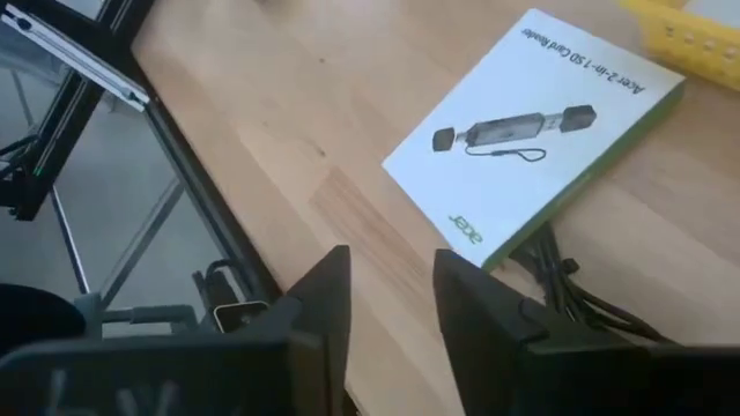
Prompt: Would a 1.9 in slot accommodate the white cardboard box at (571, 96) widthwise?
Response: No.

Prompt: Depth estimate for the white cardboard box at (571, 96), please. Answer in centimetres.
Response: 17.5 cm.

